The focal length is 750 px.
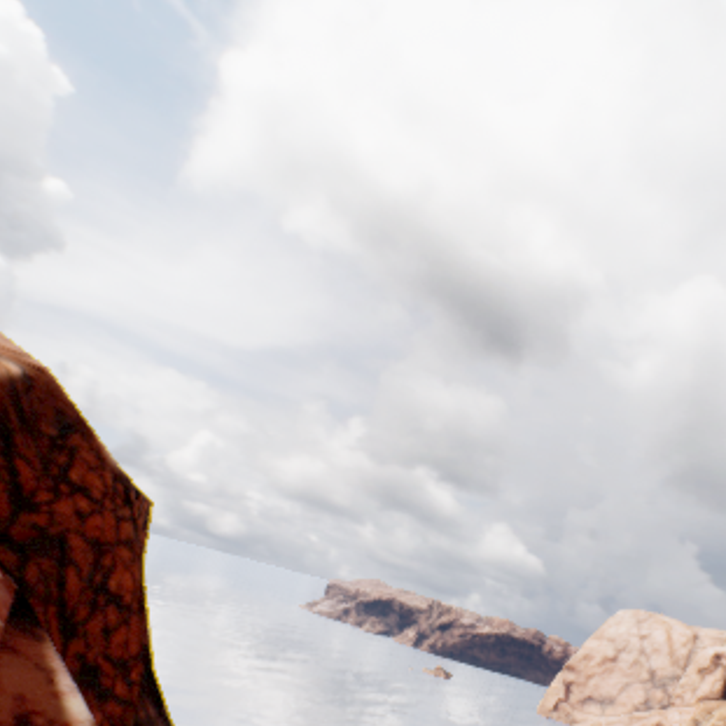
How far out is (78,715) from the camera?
234 inches

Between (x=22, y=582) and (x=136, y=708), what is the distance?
1.99m

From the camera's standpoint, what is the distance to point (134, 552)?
30.7 ft

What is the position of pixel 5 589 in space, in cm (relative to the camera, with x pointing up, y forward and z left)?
(-179, 594, 268)

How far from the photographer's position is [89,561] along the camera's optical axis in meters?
8.22

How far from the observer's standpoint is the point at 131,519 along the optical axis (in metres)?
9.63

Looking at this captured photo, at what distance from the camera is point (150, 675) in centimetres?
854

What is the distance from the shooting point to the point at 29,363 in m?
9.38

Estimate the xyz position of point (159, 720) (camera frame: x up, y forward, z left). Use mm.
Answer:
(-4141, 8377, 2304)

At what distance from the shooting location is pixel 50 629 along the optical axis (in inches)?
282

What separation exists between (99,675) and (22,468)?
2.23 meters

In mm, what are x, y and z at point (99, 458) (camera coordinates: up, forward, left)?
(-1273, 9553, 3118)

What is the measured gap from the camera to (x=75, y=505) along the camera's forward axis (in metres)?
8.45

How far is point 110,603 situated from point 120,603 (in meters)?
0.18

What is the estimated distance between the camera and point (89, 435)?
966 cm
